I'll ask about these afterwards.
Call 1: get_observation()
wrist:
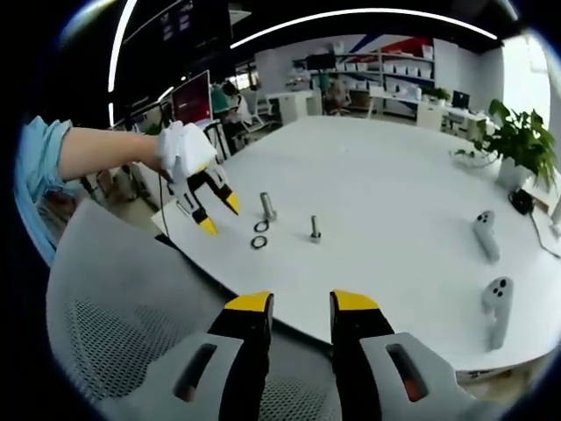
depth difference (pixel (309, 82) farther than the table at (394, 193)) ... 435.0 centimeters
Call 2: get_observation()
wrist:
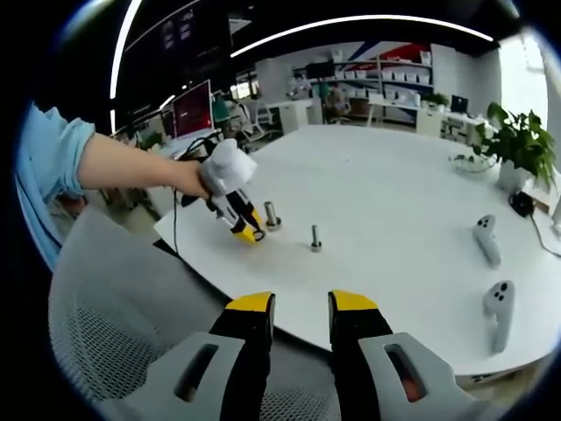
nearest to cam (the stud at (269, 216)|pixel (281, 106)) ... The stud at (269, 216)
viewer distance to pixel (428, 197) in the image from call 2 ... 41.6 centimeters
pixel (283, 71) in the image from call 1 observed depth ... 498.1 centimeters
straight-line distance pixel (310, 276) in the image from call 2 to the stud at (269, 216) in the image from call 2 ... 16.0 centimeters
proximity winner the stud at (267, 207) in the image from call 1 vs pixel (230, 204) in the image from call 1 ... Pixel (230, 204) in the image from call 1
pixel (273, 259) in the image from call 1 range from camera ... 33.2 centimeters
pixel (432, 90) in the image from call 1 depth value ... 205.4 centimeters
